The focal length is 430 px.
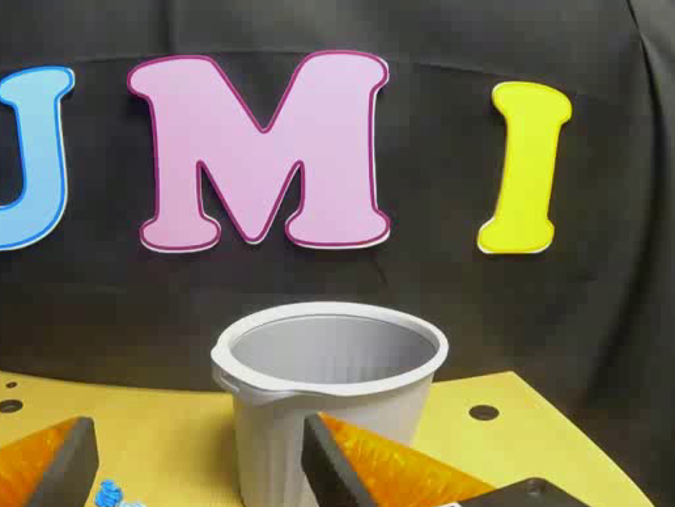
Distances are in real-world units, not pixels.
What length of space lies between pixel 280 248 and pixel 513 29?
1.827 ft

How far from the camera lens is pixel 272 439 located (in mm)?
328

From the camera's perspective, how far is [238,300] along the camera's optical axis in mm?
594

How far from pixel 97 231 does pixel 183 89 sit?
260 millimetres

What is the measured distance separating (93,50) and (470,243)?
2.089 feet

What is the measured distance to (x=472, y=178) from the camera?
1.953ft

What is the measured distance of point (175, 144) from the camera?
1.641 ft

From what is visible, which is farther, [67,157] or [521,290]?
[521,290]

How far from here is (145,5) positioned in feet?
1.454

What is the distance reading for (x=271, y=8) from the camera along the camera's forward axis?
0.481 metres

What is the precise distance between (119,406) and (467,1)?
37.33 inches

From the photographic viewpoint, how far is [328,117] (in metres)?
0.528

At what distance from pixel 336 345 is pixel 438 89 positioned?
0.413 m

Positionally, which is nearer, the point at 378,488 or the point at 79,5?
the point at 378,488

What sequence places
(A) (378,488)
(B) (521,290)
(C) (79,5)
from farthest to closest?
(B) (521,290) > (C) (79,5) > (A) (378,488)

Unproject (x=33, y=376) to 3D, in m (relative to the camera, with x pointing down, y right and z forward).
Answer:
(0.281, -0.551, 0.605)

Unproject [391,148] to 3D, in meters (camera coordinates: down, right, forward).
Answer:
(-0.159, 0.081, 0.561)

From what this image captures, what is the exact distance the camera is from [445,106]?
0.560 m

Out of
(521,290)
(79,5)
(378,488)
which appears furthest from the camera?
(521,290)

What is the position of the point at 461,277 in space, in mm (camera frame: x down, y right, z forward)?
(41, 199, 643)

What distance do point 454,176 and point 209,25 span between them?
41.4 cm

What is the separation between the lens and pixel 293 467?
33.3 cm
